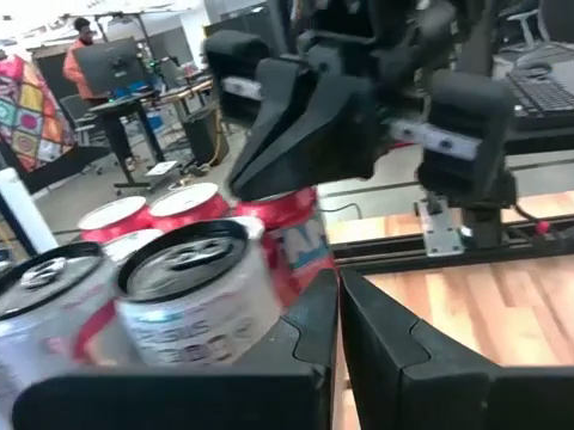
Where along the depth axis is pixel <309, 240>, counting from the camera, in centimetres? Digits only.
28.4
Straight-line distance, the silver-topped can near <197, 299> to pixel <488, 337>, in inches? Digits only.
16.4
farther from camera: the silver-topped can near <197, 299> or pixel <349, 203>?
pixel <349, 203>
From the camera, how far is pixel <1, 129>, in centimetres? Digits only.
469.8
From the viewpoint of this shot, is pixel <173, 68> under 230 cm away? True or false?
False.
